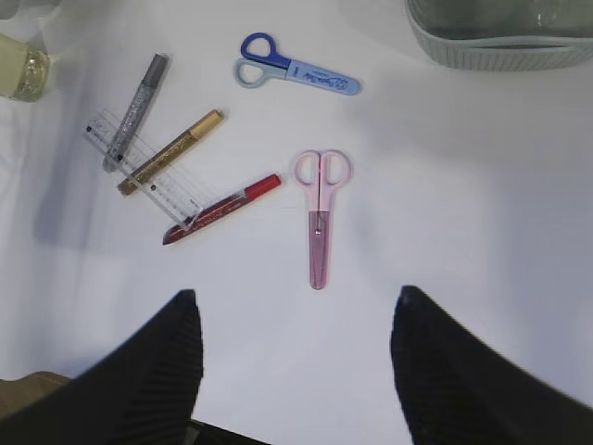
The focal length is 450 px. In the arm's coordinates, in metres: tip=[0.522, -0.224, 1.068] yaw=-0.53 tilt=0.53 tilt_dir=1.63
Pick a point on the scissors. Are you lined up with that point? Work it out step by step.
Scissors: pixel (276, 67)
Spot straight below the gripper: (390, 237)
Error right in the picture: about -0.106 m
Error up in the picture: about 0.157 m
Picture right, in the arm's axes = (cos(yaw), sin(yaw)) = (cos(-0.53), sin(-0.53)) = (0.863, -0.506)
Picture up, in the arm's axes = (-sin(yaw), cos(yaw)) = (0.506, 0.863)
Move = error right * picture right + error up * picture up = -0.106 * (0.863, -0.506) + 0.157 * (0.506, 0.863) = (-0.012, 0.189) m
Goal = tip + move = (0.522, -0.224) + (-0.012, 0.189) = (0.510, -0.035) m
Length of the move = sqrt((-0.012)^2 + 0.189^2) = 0.189 m
Lined up (within 0.02 m)? 0.189 >= 0.02, so no
